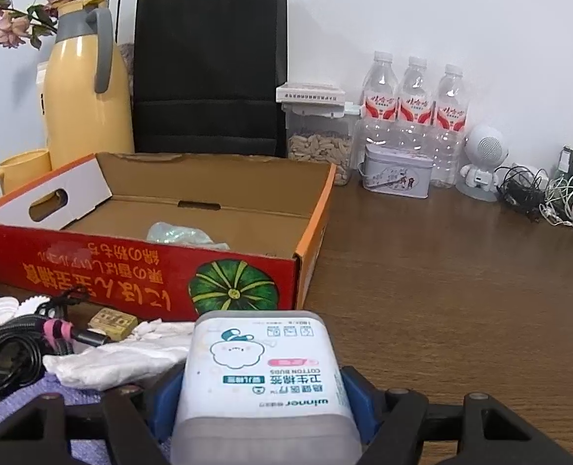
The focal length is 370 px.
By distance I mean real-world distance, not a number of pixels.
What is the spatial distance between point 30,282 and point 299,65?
21.98 inches

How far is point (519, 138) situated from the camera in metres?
0.60

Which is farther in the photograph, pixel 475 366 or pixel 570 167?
pixel 570 167

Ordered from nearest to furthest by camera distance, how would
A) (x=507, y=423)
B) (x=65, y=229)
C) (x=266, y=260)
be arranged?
(x=507, y=423) → (x=266, y=260) → (x=65, y=229)

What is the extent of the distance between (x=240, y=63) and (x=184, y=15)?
136 mm

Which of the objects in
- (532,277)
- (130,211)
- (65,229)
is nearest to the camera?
(532,277)

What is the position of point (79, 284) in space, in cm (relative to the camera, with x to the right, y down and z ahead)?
(-16.1, 3.6, 25.2)

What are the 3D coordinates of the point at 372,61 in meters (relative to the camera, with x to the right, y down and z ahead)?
(0.156, -0.313, 0.600)

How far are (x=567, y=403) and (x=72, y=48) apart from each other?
26.81 inches

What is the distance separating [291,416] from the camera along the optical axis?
88 millimetres

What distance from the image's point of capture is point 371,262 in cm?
35.4

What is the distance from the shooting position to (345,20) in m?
0.57

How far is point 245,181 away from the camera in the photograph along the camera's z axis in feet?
1.43

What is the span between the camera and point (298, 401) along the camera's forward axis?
0.308ft

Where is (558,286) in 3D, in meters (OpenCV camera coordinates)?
(0.319, 0.048, 0.339)

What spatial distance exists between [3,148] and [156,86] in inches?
23.17

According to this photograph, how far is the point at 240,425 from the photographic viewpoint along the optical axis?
8.4 cm

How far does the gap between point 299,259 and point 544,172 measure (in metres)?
0.63

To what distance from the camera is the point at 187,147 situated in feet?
1.96

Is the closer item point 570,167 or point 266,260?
point 266,260

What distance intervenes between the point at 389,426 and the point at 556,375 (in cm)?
24.8

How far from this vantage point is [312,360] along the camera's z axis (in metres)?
0.11

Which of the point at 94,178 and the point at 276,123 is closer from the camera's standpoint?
the point at 94,178
